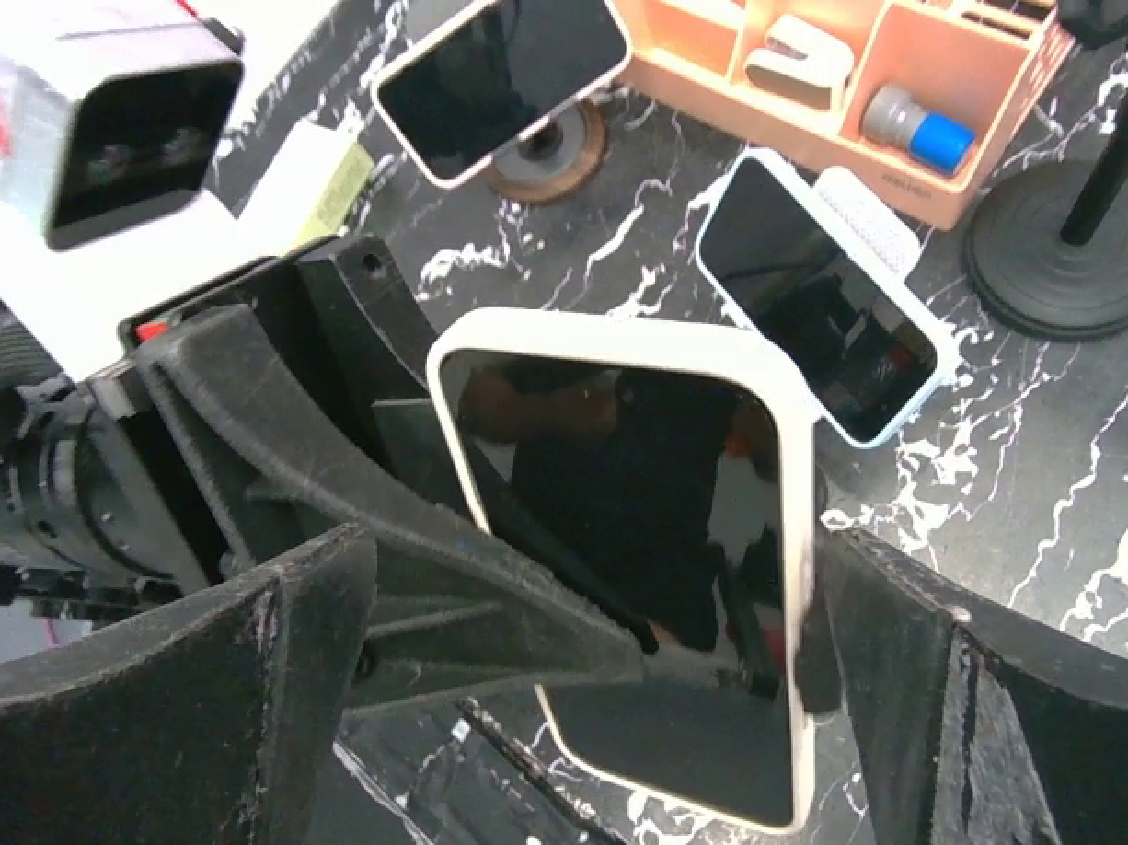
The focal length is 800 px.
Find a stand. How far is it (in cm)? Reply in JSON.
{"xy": [547, 166], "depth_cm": 55.1}
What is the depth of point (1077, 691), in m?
0.071
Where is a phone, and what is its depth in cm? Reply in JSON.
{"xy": [628, 422], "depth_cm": 14.3}
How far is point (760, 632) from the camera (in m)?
0.162
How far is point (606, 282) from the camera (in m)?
0.526
